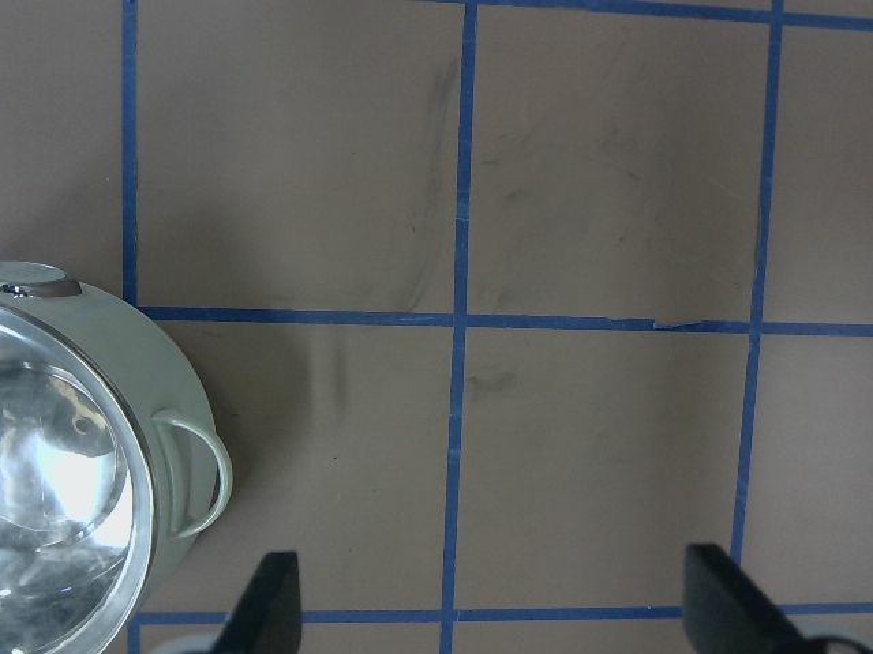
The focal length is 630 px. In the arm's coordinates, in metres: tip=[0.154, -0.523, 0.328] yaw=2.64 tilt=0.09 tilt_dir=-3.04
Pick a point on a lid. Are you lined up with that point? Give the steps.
Lid: pixel (77, 511)
Where the gripper would land: (427, 384)
Error right in the image ≈ -0.232 m
Error up in the image ≈ -0.070 m
Image right, in the arm's axes = (cos(yaw), sin(yaw)) = (cos(2.64), sin(2.64)) = (-0.877, 0.481)
Image up, in the arm's axes = (-sin(yaw), cos(yaw)) = (-0.481, -0.877)
Move = error right · image right + error up · image up = -0.232 · (-0.877, 0.481) + (-0.070) · (-0.481, -0.877) = (0.237, -0.050) m
New position = tip + move = (0.154, -0.523) + (0.237, -0.050) = (0.391, -0.573) m
Distance to move = √(0.237² + (-0.050)²) = 0.242 m
Lined up (within 0.02 m)? 0.242 ≥ 0.02, so no
